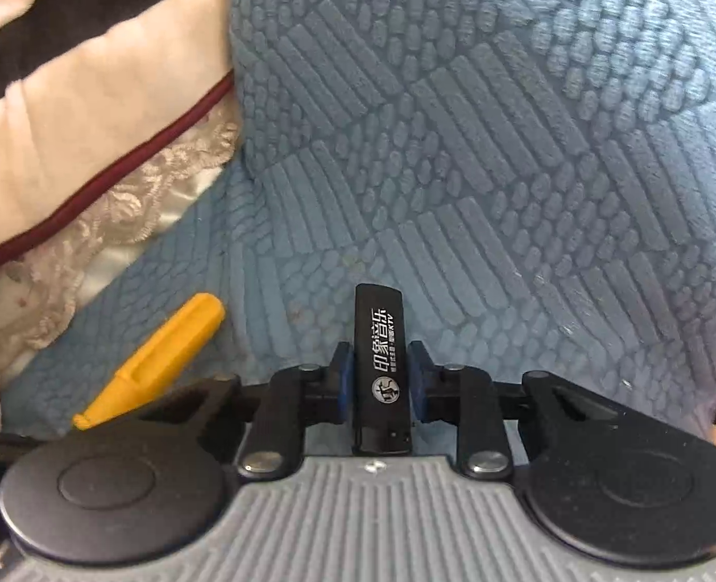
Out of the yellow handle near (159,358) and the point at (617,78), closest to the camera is the point at (617,78).
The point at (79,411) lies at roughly 153 mm from the camera.
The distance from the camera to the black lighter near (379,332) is 141 mm.
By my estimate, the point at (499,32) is 119 mm from the camera.
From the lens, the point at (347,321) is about 185 mm away.
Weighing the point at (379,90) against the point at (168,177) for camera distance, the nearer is the point at (379,90).
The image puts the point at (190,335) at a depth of 154 mm.
